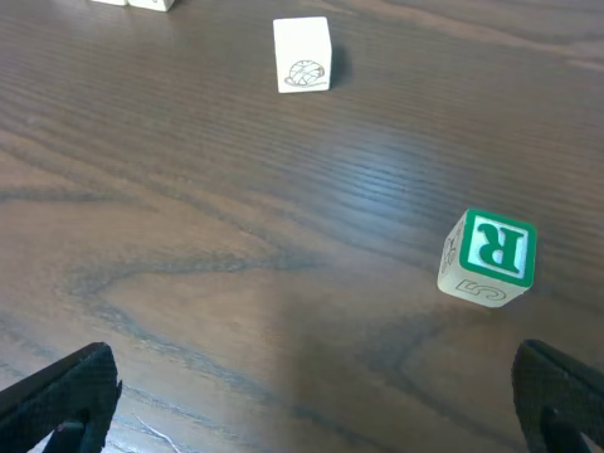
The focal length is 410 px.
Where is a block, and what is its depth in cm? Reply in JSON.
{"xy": [486, 269], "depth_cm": 16.3}
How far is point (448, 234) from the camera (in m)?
0.195
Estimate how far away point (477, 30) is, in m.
0.269
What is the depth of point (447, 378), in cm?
17.2
